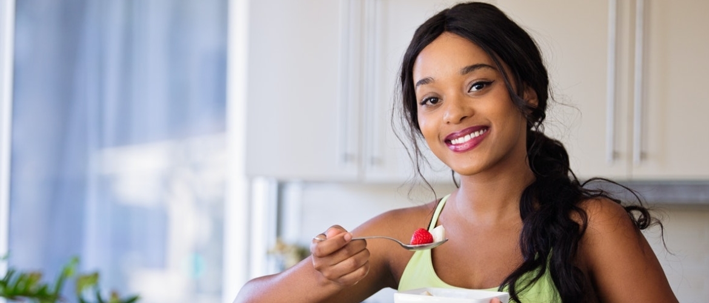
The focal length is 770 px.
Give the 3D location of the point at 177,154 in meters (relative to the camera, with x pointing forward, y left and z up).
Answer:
(3.19, 0.73, -0.01)

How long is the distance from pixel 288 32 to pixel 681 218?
1396mm

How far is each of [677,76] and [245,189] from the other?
172 cm

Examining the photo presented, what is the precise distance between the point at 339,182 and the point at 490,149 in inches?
59.6

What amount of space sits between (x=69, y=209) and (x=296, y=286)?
1934 mm

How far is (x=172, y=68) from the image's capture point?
10.5ft

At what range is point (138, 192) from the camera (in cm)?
315

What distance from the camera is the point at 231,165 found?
3182 mm

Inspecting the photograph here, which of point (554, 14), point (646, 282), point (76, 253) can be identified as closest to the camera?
point (646, 282)

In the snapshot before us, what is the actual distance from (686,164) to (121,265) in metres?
2.17

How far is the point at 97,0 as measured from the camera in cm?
311

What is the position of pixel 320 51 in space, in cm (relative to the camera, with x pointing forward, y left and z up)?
(258, 11, 33)

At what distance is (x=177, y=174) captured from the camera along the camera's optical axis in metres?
3.19

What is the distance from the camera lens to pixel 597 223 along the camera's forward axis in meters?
1.27

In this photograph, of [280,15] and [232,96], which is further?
[232,96]

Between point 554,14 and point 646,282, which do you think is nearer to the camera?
point 646,282

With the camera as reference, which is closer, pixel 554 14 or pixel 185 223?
pixel 554 14

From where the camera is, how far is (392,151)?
244cm

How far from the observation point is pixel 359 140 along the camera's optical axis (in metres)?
2.50

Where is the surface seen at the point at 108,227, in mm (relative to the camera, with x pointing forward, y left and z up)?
(3111, 994, -307)

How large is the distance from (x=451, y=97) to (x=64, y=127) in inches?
86.6

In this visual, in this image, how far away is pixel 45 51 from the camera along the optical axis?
3.04 metres

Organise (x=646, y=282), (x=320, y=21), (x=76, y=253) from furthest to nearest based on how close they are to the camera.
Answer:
(x=76, y=253) → (x=320, y=21) → (x=646, y=282)
